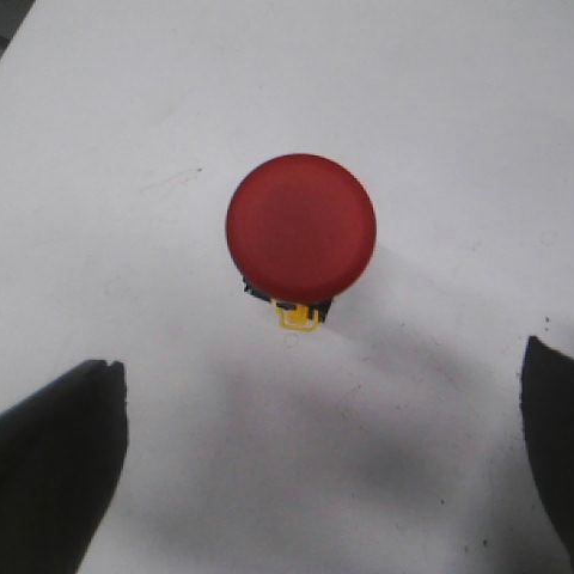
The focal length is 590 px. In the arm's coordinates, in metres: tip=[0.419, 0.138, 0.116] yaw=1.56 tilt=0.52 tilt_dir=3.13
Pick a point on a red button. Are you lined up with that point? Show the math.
Red button: at (301, 214)
Going straight down, the gripper lands at: (312, 397)
Gap right in the picture ~ -0.006 m
Gap up in the picture ~ 0.050 m
Picture right, in the arm's axes = (cos(yaw), sin(yaw)) = (cos(1.56), sin(1.56)) = (0.011, 1.000)
Picture up, in the arm's axes = (-sin(yaw), cos(yaw)) = (-1.000, 0.011)
Move = gap right * picture right + gap up * picture up = -0.006 * (0.011, 1.000) + 0.050 * (-1.000, 0.011) = (-0.050, -0.005) m
New position = tip + move = (0.419, 0.138) + (-0.050, -0.005) = (0.369, 0.133) m
Length of the move = sqrt((-0.050)**2 + (-0.005)**2) = 0.050 m
Lined up (within 0.02 m)? 0.050 >= 0.02, so no
